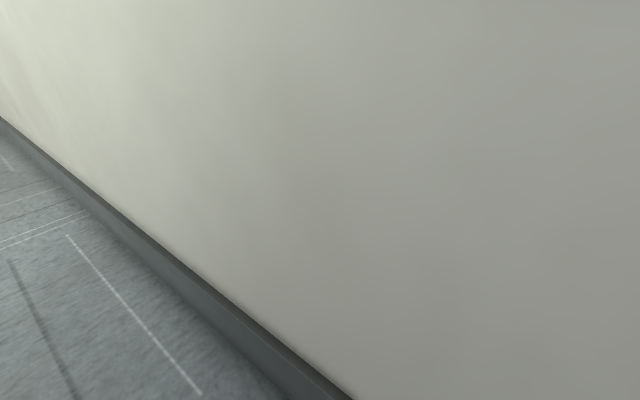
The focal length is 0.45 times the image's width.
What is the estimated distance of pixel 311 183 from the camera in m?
0.182

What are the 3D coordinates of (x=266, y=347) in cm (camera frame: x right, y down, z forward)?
(-5.6, 15.4, 31.4)

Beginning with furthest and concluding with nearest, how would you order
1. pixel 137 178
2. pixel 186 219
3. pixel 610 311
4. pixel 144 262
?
pixel 144 262, pixel 137 178, pixel 186 219, pixel 610 311

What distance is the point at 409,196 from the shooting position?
0.142 meters

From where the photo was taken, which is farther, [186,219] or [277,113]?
[186,219]

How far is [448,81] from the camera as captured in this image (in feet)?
0.363

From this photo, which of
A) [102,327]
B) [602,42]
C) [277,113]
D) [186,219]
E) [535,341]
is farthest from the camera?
[102,327]

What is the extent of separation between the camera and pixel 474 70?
104 mm

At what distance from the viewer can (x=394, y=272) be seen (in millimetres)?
168

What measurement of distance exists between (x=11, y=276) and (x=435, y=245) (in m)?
0.701

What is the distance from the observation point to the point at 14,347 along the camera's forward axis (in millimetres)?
401

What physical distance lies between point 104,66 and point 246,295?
279mm

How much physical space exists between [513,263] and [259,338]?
269mm

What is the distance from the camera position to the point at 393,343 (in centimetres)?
19.5

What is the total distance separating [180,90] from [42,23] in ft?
1.020

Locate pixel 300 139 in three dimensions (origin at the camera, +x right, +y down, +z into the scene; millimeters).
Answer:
(-11, -35, 172)

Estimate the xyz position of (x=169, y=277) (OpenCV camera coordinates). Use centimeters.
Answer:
(-22.8, 11.7, 45.5)

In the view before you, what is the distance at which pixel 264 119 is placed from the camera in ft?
0.606

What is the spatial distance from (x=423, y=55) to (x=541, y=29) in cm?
3.6

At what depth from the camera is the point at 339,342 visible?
23.9cm

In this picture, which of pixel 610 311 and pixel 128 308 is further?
pixel 128 308

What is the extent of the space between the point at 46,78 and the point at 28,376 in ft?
1.408

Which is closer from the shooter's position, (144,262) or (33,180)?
(144,262)
